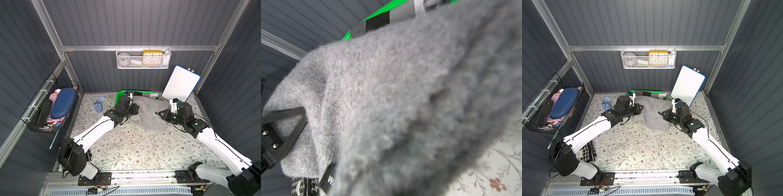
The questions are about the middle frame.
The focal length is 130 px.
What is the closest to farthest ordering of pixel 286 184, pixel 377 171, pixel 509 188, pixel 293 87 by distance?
pixel 377 171
pixel 293 87
pixel 509 188
pixel 286 184

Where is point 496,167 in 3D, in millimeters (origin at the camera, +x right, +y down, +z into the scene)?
(174, 110, 249)

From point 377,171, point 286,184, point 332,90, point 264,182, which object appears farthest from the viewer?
point 286,184

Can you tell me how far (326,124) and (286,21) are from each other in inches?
24.54

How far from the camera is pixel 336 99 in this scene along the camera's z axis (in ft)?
0.426

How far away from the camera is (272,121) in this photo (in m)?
0.147

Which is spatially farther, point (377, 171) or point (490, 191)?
point (490, 191)

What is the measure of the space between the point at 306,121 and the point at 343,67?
0.104 meters

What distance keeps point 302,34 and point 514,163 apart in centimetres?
80.4

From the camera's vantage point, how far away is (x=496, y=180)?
0.245 metres

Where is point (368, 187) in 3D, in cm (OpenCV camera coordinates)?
(-1.3, 4.4, 6.5)

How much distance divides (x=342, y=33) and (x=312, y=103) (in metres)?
0.526

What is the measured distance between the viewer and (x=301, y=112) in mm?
164

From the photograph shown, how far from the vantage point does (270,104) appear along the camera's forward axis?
0.163 metres

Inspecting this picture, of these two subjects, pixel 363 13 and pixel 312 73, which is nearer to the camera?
pixel 312 73

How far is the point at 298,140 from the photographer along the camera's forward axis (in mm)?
163

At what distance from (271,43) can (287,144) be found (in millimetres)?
676

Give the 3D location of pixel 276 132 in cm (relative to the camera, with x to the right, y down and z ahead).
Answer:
(-16.4, 4.6, 15.6)

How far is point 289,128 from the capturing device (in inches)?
6.39

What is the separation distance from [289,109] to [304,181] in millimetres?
481

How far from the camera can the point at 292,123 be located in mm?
163

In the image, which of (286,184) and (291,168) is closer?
(291,168)

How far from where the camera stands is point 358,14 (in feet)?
1.597
